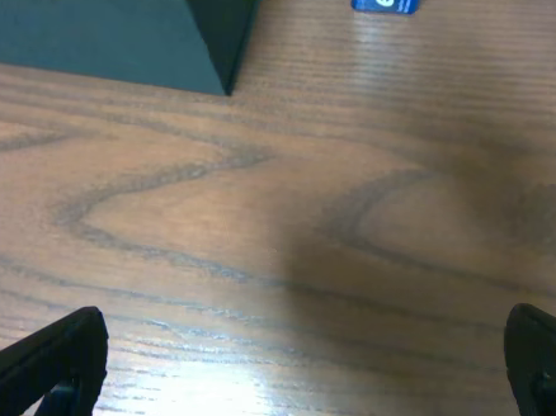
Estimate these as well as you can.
Horizontally in the frame, is the matte dark square cardboard box at [130, 31] to the right or left of the hand?
left
Looking at this image, if the gripper moves 60 mm forward, will the fingertips travel beyond the matte dark square cardboard box at [130, 31]?
no
